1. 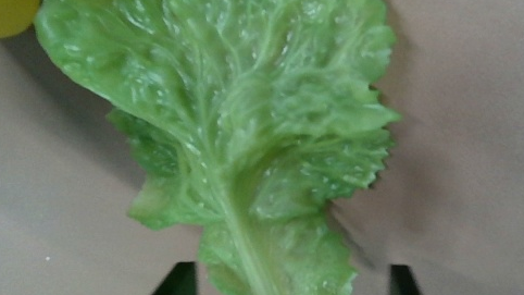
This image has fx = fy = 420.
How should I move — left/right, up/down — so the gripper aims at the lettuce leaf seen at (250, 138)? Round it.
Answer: Left: 1 cm; up: 6 cm
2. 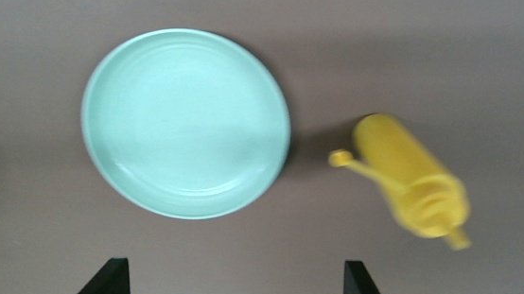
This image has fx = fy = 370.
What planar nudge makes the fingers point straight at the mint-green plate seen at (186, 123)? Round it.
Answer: Left: 7 cm; up: 5 cm
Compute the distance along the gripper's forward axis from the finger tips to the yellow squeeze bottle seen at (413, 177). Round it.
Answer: 10 cm
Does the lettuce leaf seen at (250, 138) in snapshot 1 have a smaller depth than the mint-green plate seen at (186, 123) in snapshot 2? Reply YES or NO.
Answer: YES
